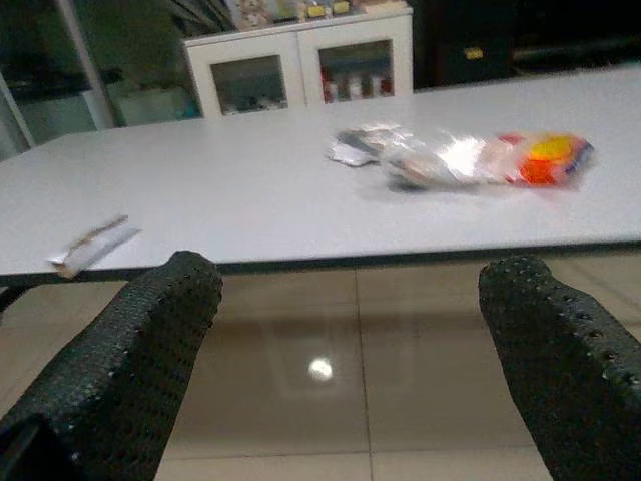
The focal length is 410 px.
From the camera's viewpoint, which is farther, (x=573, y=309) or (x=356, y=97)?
(x=356, y=97)

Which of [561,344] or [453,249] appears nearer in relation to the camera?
[561,344]

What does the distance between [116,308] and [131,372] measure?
0.044ft

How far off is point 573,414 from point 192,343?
0.073m

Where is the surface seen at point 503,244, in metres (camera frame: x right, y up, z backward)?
(0.168, -0.006, -0.369)

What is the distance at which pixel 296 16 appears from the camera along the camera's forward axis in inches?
60.56

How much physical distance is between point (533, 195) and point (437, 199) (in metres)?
0.102

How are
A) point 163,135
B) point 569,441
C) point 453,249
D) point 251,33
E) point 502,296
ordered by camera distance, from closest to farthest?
point 569,441 → point 502,296 → point 453,249 → point 163,135 → point 251,33

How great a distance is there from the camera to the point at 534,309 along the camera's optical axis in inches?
3.08

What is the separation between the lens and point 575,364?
0.066m

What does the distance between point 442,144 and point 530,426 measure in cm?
44.1

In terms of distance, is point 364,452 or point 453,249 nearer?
point 453,249

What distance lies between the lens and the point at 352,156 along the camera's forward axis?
24.22 inches

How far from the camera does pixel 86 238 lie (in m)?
0.443

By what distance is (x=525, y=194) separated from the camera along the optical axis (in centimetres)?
44.3

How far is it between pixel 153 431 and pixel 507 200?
0.439 meters

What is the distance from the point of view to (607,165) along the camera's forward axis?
18.79 inches

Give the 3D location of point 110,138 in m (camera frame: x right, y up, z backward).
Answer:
(-0.513, 0.242, -0.975)

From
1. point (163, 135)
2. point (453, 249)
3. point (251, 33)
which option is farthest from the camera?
point (251, 33)

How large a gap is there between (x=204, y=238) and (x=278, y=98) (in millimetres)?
1095

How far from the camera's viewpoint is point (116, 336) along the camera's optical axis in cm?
6.5

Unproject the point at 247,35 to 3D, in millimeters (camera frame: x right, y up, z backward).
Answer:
(-242, 670, -1322)

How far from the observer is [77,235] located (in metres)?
0.500
